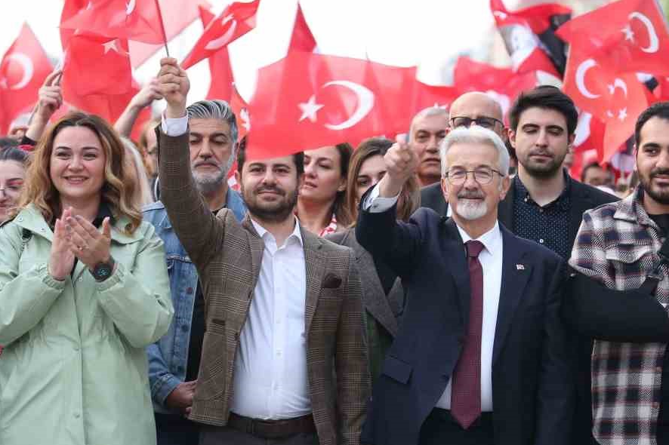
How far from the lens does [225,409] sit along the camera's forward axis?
20.1 ft

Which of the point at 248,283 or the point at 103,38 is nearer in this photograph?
the point at 248,283

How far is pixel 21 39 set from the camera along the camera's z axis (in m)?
11.9

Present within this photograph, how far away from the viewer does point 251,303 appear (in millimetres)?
6300

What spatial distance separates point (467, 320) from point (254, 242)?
933mm

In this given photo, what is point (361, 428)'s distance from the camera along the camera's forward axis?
249 inches

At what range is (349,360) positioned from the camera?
6.42 metres

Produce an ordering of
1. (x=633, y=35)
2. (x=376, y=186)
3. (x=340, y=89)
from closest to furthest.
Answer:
(x=376, y=186) → (x=340, y=89) → (x=633, y=35)

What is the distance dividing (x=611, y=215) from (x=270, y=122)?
1.52 meters

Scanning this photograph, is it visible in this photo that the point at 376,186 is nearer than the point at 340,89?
Yes

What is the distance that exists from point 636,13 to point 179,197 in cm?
501

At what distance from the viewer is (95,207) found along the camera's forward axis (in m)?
6.31

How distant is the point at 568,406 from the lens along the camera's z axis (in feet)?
20.2

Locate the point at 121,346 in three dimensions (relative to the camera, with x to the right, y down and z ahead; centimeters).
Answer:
(-84, 49, 608)

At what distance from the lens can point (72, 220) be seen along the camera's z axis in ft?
19.2

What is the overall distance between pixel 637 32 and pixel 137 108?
3.82 metres

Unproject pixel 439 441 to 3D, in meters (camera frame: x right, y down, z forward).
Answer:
(0.42, 0.87, 6.11)

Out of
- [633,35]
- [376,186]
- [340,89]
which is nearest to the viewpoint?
[376,186]

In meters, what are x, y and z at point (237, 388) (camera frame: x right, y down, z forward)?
(-0.39, 0.67, 6.23)

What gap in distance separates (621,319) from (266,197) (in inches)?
60.4

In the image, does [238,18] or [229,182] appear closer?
[238,18]

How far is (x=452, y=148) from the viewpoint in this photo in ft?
20.4

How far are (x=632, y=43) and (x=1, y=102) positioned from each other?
4877mm
